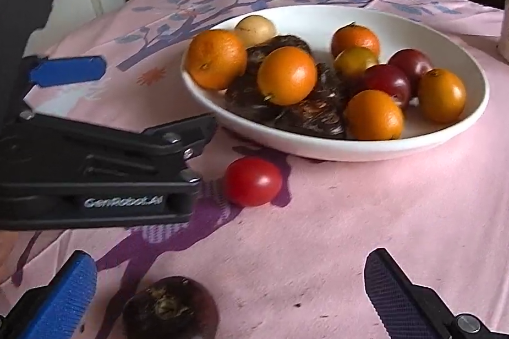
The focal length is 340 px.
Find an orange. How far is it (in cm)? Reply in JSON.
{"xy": [215, 60], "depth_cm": 23.5}
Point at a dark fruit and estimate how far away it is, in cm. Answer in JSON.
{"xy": [169, 323], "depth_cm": 12.8}
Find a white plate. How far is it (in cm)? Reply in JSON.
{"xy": [313, 22], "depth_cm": 34.9}
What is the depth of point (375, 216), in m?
0.18
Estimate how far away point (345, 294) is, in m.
0.15
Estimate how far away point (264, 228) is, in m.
0.18
